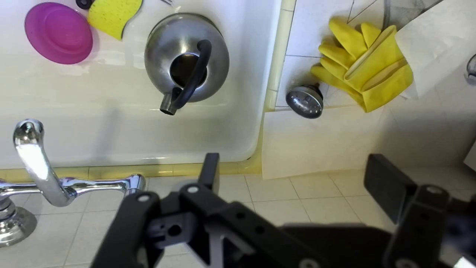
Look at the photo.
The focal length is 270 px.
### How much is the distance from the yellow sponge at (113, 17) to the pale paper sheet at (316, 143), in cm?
Roughly 53.2cm

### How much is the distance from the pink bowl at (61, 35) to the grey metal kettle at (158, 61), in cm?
Roughly 23.0cm

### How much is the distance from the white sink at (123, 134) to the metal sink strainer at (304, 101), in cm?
Roughly 43.1cm

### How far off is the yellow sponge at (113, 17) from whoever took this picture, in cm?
Roughly 57.5cm

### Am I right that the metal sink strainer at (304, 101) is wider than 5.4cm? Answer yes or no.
Yes

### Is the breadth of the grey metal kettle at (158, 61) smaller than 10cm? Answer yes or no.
No

